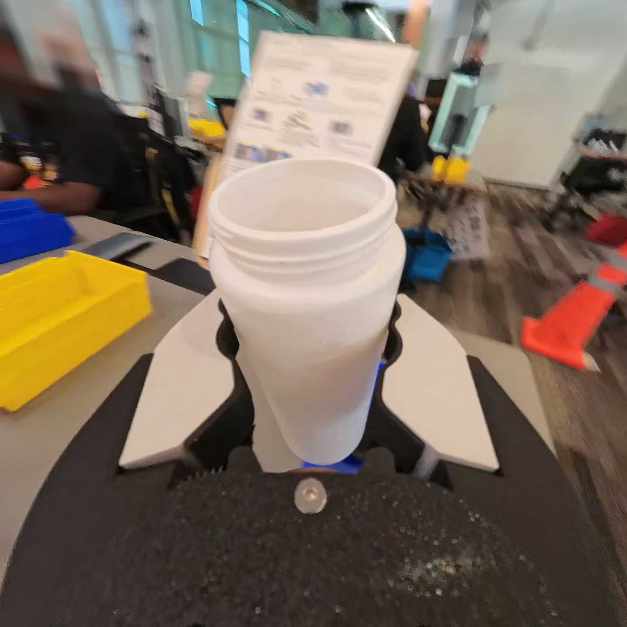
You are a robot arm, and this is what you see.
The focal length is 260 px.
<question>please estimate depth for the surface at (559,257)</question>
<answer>About 267 cm.</answer>
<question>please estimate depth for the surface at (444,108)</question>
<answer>About 135 cm.</answer>
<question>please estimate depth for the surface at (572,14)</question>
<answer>About 394 cm.</answer>
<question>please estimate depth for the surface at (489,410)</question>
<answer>About 7 cm.</answer>
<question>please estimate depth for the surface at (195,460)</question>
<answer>About 6 cm.</answer>
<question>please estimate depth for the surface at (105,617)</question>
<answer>About 4 cm.</answer>
